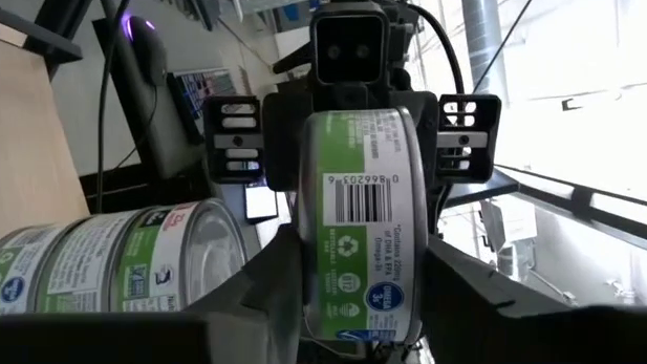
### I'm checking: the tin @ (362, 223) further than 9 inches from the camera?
no

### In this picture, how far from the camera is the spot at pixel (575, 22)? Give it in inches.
97.4 inches

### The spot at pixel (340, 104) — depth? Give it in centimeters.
21.5 centimeters

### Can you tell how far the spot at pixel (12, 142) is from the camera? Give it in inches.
9.4 inches

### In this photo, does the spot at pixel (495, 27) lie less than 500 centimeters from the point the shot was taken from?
yes

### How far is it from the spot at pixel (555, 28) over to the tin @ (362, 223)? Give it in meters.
3.360 meters

